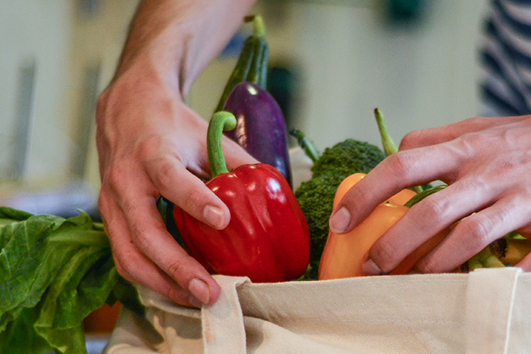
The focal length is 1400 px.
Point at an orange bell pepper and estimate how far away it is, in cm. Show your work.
Pixel: (367, 234)
Edge pixels: (320, 262), (415, 192)
Apparent size = sqrt((415 - 320)^2 + (262 - 192)^2) = 118 px
Real size ≈ 7.0 cm
Distance from the camera = focal length * real size / apparent size = 1400 * 7.0 / 118 = 83.1 cm
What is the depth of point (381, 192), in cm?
80.3
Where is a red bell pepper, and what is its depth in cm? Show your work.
Pixel: (250, 219)
Edge pixels: (210, 116), (277, 281)
Apparent size = sqrt((277 - 210)^2 + (281 - 116)^2) = 178 px
Real size ≈ 10.8 cm
Distance from the camera = focal length * real size / apparent size = 1400 * 10.8 / 178 = 84.9 cm
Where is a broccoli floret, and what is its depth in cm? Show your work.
Pixel: (328, 185)
Edge pixels: (305, 277), (355, 139)
Apparent size = sqrt((355 - 305)^2 + (277 - 139)^2) = 147 px
Real size ≈ 9.6 cm
Distance from the camera = focal length * real size / apparent size = 1400 * 9.6 / 147 = 91.4 cm
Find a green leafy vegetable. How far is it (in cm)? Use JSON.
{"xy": [1, 295], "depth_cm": 92.2}
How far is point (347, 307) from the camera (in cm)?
78.0
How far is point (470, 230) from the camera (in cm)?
79.3
